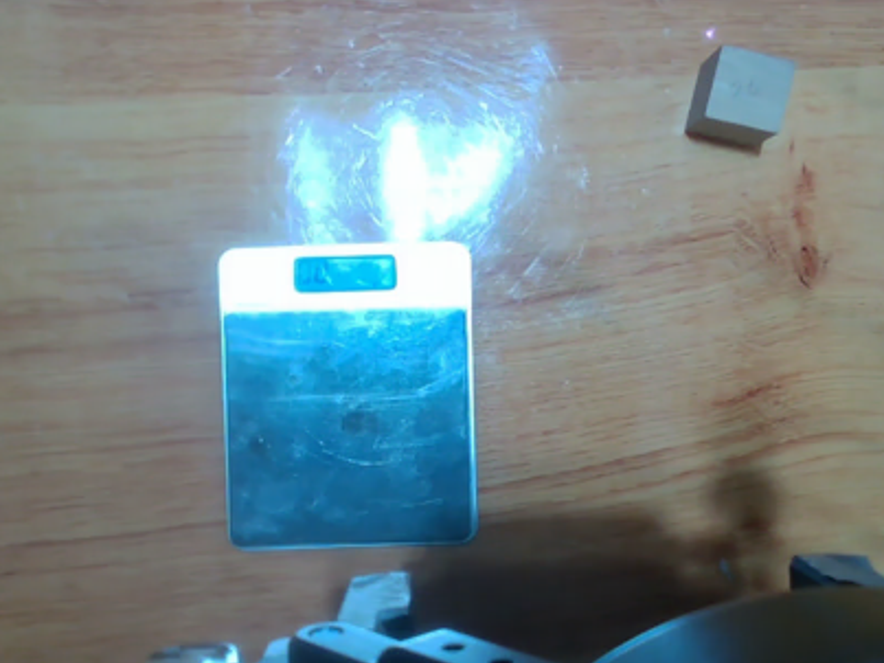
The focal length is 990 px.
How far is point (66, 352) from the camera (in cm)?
42.4
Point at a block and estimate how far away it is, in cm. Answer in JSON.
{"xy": [746, 80], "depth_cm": 39.2}
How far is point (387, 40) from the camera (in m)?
0.422
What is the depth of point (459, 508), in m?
0.419
